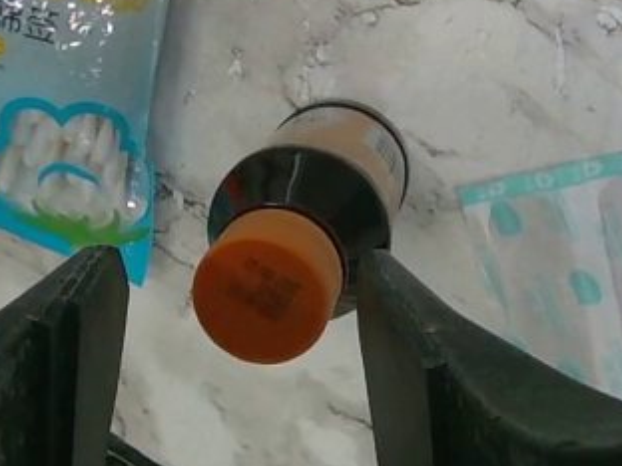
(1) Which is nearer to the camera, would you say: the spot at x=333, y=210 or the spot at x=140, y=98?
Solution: the spot at x=333, y=210
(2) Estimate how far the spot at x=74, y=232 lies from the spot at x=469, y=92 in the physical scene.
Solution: 5.3 inches
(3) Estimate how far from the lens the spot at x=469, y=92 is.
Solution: 9.1 inches
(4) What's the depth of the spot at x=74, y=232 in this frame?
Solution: 10.2 inches
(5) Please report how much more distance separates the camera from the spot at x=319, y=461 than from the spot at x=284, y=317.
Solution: 5.1 inches
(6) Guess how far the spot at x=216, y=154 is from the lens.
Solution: 10.0 inches
